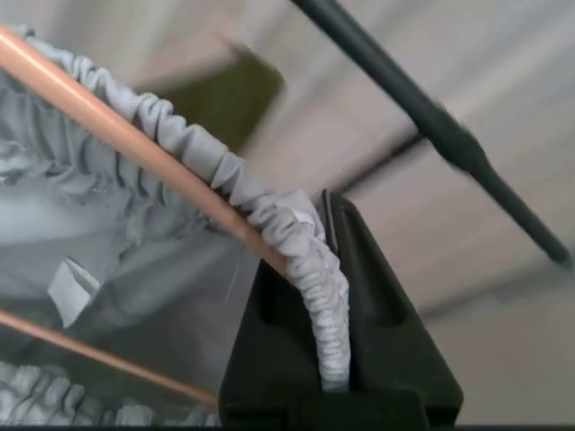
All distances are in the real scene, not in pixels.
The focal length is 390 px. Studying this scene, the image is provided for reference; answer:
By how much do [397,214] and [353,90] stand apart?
0.501 meters

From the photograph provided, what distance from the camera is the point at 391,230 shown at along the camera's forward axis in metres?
1.402

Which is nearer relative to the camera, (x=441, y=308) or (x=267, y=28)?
(x=267, y=28)

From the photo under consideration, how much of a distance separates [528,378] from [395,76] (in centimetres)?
119.0

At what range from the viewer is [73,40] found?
101.9cm

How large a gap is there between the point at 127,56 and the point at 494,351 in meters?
1.428

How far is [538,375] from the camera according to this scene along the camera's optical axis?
44.69 inches

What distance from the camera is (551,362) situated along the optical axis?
112.9 centimetres

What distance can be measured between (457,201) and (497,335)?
469 mm

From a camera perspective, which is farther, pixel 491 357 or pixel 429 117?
pixel 491 357

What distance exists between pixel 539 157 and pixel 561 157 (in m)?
0.057

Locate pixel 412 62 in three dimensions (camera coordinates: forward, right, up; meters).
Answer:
(0.946, 0.305, 0.374)

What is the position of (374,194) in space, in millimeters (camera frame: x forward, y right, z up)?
(1282, 285, 71)

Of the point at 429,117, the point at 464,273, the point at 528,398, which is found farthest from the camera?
the point at 464,273

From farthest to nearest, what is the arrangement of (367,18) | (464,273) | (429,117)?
(464,273) → (367,18) → (429,117)

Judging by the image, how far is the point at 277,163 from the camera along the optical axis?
1.225 meters

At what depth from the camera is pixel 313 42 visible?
949 mm

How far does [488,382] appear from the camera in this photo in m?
1.219

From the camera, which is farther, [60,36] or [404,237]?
[404,237]

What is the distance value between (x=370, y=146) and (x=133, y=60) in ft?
2.312

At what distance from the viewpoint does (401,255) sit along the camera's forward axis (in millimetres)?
1484

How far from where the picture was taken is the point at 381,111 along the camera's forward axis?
107.0cm

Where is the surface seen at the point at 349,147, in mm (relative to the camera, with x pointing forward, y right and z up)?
(1176, 186, 206)
